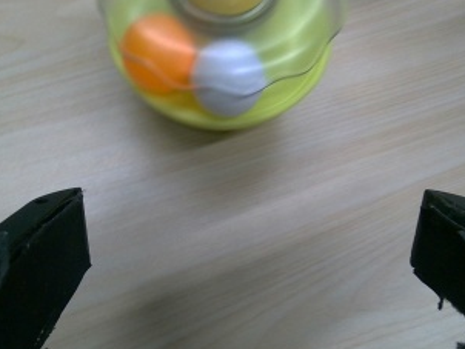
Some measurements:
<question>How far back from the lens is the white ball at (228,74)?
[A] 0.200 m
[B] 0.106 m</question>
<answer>[B]</answer>
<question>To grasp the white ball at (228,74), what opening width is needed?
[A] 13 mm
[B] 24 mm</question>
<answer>[B]</answer>
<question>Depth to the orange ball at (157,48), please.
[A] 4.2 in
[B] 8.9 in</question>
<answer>[A]</answer>
